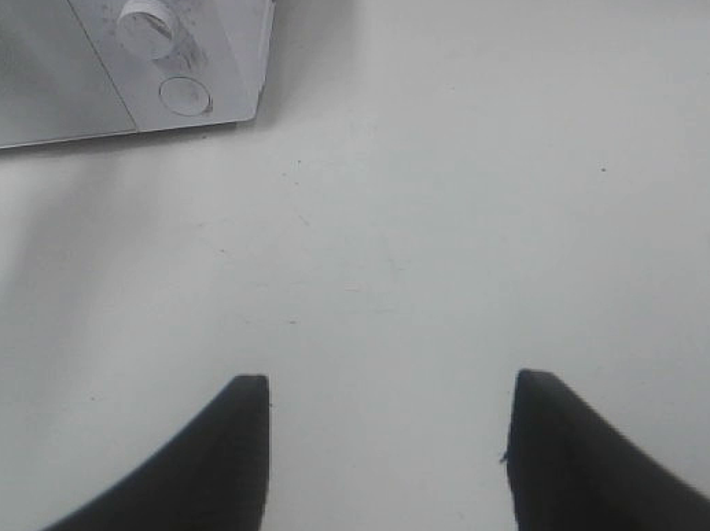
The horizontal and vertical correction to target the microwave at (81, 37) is 19.9 cm to the left and 3.6 cm up.
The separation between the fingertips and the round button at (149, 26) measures 39.7 cm.
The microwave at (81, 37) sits 46.7 cm from the camera.
